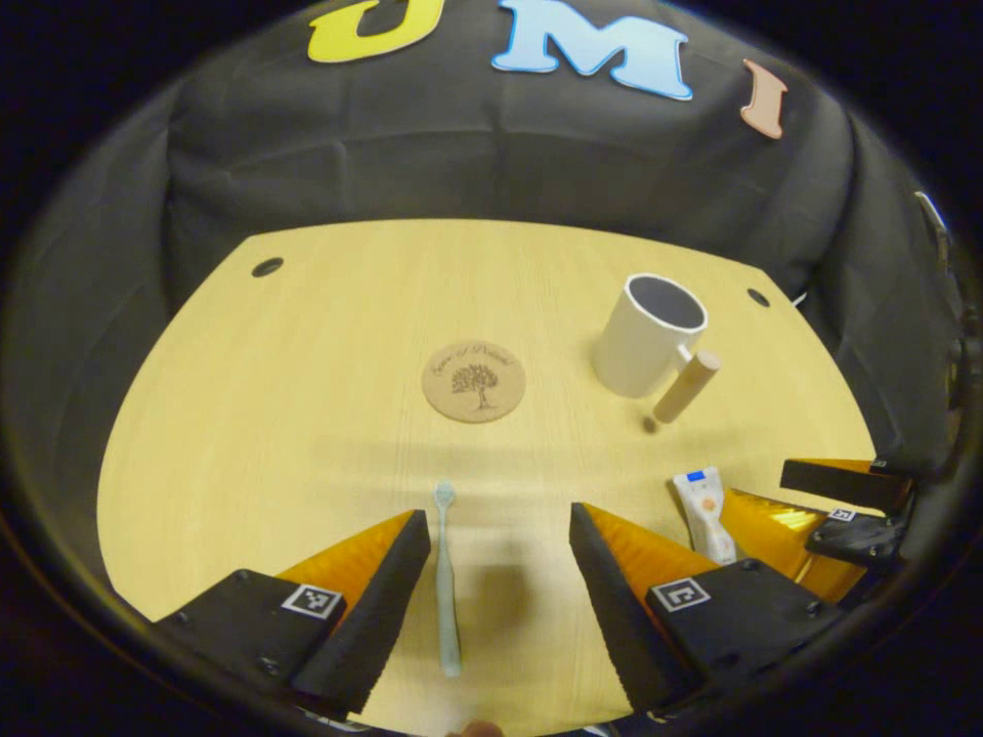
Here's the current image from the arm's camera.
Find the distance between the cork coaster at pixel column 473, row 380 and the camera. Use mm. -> 322
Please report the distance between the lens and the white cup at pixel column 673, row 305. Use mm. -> 293
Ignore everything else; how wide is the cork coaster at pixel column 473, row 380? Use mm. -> 103
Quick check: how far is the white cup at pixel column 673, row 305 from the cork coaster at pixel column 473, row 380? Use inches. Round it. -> 9
